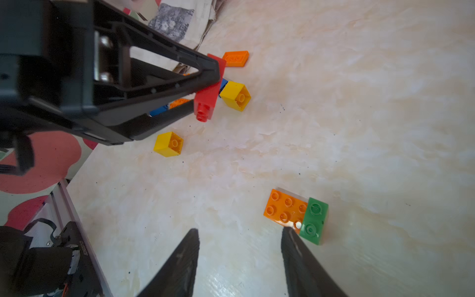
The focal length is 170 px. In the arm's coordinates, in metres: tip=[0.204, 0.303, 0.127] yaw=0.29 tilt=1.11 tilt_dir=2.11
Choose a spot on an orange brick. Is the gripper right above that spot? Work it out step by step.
Orange brick: pixel (286, 208)
Going straight down, the gripper lands at: (285, 250)
Offset right in the picture ≈ 0.010 m
Offset up in the picture ≈ 0.037 m
Picture right, in the arm's axes = (cos(yaw), sin(yaw)) = (cos(0.29), sin(0.29)) = (0.958, 0.286)
Picture up, in the arm's axes = (-sin(yaw), cos(yaw)) = (-0.286, 0.958)
Move = offset right * picture right + offset up * picture up = 0.010 * (0.958, 0.286) + 0.037 * (-0.286, 0.958) = (-0.001, 0.038) m
Goal = tip + move = (0.204, 0.303) + (-0.001, 0.038) = (0.203, 0.341) m
Distance to move = sqrt((-0.001)^2 + 0.038^2) = 0.038 m
Lined up (within 0.02 m)? 0.038 >= 0.02, so no
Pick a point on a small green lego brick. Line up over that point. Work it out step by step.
Small green lego brick: pixel (317, 207)
Going straight down, the gripper lands at: (285, 250)
Offset right in the picture ≈ 0.042 m
Offset up in the picture ≈ 0.027 m
Picture right, in the arm's axes = (cos(yaw), sin(yaw)) = (cos(0.29), sin(0.29)) = (0.958, 0.286)
Picture up, in the arm's axes = (-sin(yaw), cos(yaw)) = (-0.286, 0.958)
Move = offset right * picture right + offset up * picture up = 0.042 * (0.958, 0.286) + 0.027 * (-0.286, 0.958) = (0.033, 0.038) m
Goal = tip + move = (0.204, 0.303) + (0.033, 0.038) = (0.237, 0.341) m
Distance to move = sqrt(0.033^2 + 0.038^2) = 0.050 m
Lined up to begin with (within 0.02 m)? 0.050 >= 0.02, so no
